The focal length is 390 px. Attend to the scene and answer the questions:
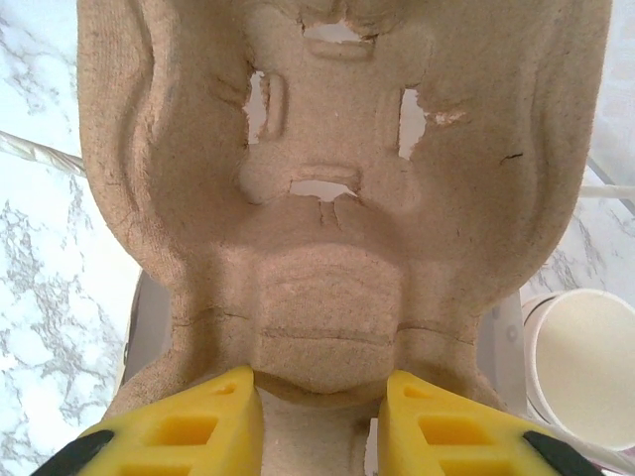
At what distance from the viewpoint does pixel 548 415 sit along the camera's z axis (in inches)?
8.47

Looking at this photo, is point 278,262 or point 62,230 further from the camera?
point 62,230

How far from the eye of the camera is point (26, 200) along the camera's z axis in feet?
1.162

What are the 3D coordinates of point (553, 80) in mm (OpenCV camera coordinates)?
(49, -33, 81)

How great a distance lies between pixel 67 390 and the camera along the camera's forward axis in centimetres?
32.7

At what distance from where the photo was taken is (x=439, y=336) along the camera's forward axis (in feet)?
0.308

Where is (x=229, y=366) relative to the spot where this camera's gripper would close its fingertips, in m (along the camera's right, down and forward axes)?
(-0.022, -0.005, 0.001)

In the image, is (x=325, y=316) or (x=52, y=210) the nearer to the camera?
(x=325, y=316)

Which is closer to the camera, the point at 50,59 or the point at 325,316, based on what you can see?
the point at 325,316

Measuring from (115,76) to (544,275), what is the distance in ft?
1.609

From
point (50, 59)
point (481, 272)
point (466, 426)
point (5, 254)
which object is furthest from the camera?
point (50, 59)

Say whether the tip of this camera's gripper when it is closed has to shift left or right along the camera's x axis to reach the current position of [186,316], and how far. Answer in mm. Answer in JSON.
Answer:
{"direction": "left", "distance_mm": 30}

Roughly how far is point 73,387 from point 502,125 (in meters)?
0.375

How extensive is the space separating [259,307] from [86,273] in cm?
32.7

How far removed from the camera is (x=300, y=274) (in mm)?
88

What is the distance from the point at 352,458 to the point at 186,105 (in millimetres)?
93

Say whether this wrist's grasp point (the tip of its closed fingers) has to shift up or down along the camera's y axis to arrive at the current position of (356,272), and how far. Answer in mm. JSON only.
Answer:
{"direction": "up", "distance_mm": 28}

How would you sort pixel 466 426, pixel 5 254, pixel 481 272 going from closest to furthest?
pixel 466 426, pixel 481 272, pixel 5 254

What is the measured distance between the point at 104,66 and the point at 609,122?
0.586 meters

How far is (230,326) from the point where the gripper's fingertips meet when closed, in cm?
2.6

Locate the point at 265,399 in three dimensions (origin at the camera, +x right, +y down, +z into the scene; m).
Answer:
(-0.012, 0.036, 0.089)

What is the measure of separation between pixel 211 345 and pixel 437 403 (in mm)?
52

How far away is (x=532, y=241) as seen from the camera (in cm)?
8.9

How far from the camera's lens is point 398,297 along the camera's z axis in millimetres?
89

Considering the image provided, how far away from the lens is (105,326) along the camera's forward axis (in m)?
0.344

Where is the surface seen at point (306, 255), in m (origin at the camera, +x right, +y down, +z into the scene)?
(-0.003, 0.003, 0.089)

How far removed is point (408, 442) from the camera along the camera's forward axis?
61 millimetres
